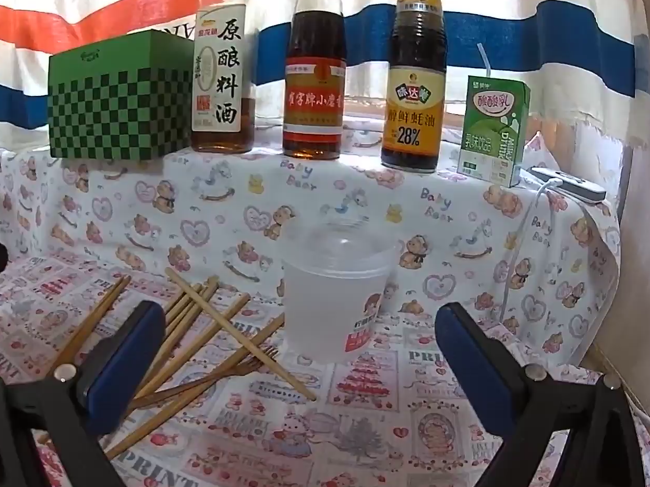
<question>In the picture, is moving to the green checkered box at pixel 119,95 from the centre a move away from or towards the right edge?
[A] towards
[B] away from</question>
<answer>B</answer>
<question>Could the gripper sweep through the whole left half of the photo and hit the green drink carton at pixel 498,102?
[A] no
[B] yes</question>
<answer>A</answer>
